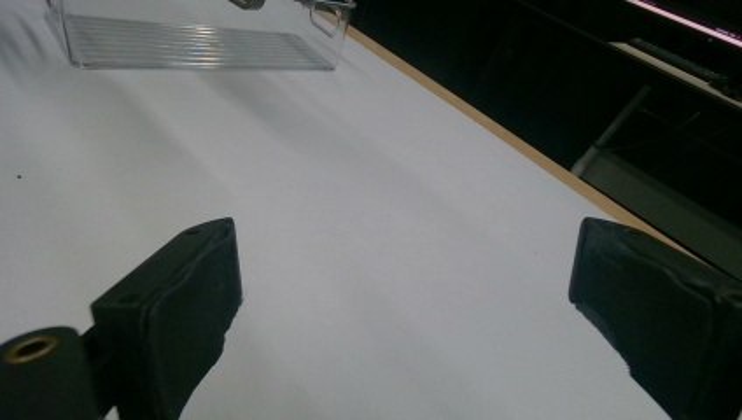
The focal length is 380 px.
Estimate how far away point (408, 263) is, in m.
0.241
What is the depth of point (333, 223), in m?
0.245
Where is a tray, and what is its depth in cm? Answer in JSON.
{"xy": [196, 41], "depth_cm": 37.2}
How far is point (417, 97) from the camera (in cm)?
46.2
